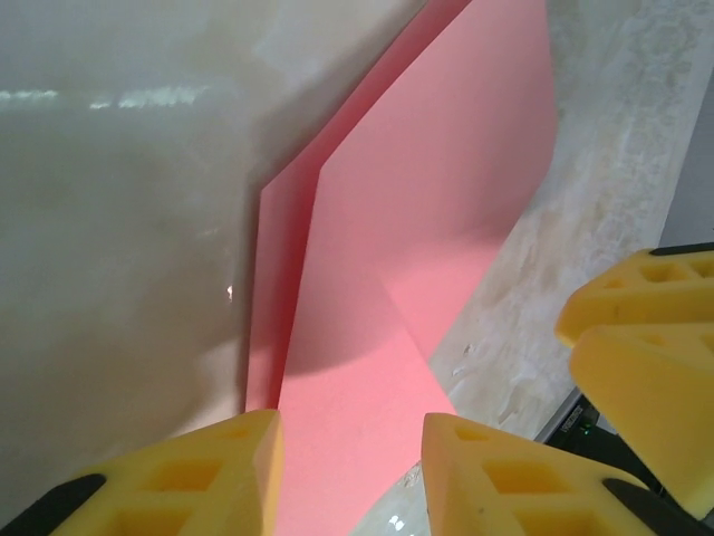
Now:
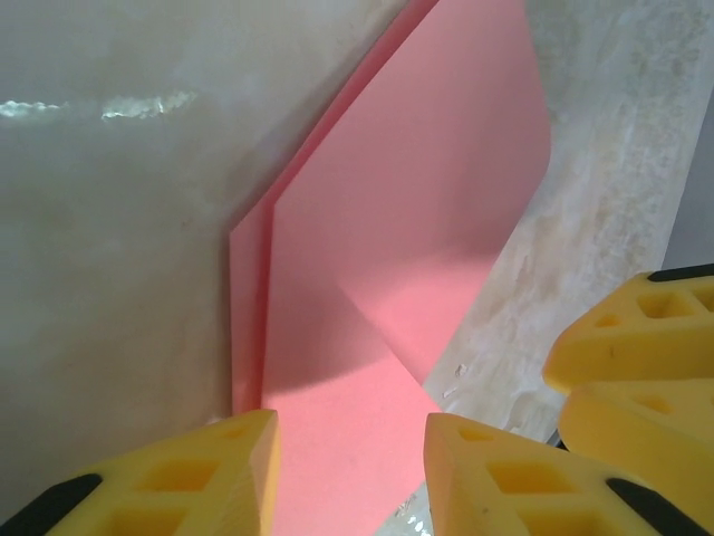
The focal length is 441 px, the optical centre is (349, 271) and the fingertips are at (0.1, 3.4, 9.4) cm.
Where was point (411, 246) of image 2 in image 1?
[434, 225]
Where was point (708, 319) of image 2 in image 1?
[705, 283]
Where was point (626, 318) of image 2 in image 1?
[629, 282]
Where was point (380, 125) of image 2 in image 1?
[415, 111]
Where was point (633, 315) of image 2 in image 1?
[636, 280]
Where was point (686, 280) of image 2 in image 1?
[684, 255]
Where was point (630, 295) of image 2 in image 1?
[633, 265]
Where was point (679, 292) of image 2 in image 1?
[678, 263]
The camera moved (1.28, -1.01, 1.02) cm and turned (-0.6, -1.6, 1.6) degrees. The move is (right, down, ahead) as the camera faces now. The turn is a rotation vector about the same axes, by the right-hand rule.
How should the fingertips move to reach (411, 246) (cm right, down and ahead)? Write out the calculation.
Same point in image 1: (434, 225)
Lens distortion: small
Without the rotation = (434, 225) rotated by (0.6, 1.6, -1.6) degrees = (446, 218)
Parallax in x = 446 − 411 = 35 px
Pixels from centre = 446 − 349 = 97 px
Depth = (focal length × move right − pixels from centre × move ahead) ÷ parallax = (441 × 1.28 − 97 × 1.02) ÷ 35 = (564.48 − 98.94) ÷ 35 = 465.54 ÷ 35 = 13.3 cm
Right of the camera = (x − centre x) × depth ÷ focal length = (411 − 349) × 13.3 ÷ 441 = 1.9 cm
Down from the camera = (y − centre y) × depth ÷ focal length = (246 − 271) × 13.3 ÷ 441 = -0.8 cm
Offset = (right, down, depth) − fingertips = (1.9, -0.8, 13.3) − (0.1, 3.4, 9.4) = (1.8, -4.2, 3.9) cm
Between the fingers? no
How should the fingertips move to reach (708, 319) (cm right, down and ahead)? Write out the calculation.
Same point in image 1: (705, 283)
Lens distortion: small
Without the rotation = (705, 283) rotated by (0.6, 1.6, -1.6) degrees = (726, 268)
Parallax in y = 268 − 319 = -51 px
Pixels from centre = 268 − 271 = -3 px
Depth = (focal length × move down − pixels from centre × move ahead) ÷ parallax = (441 × (-1.01) − (-3) × 1.02) ÷ (-51) = (-445.41 − (-3.06)) ÷ (-51) = -442.35 ÷ (-51) = 8.7 cm
Right of the camera ≈ 7.2 cm
Down from the camera ≈ 1.0 cm
Offset = (right, down, depth) − fingertips = (7.2, 1.0, 8.7) − (0.1, 3.4, 9.4) = (7.1, -2.4, -0.7) cm
Between the fingers? no
